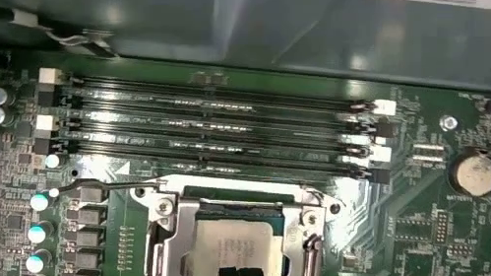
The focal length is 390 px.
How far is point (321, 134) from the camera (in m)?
0.186
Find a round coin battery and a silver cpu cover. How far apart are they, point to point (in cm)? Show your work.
Round coin battery: at (474, 173), depth: about 18.5 cm
Silver cpu cover: at (305, 252), depth: about 18.5 cm
Offset in the image plane: about 9.0 cm
Depth offset = 18.5 - 18.5 = 0.0 cm
Distance = sqrt(offset in the image plane^2 + depth offset^2) = sqrt(9.0^2 + 0.0^2) = 9.0 cm
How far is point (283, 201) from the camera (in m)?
0.187
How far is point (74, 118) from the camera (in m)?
0.178
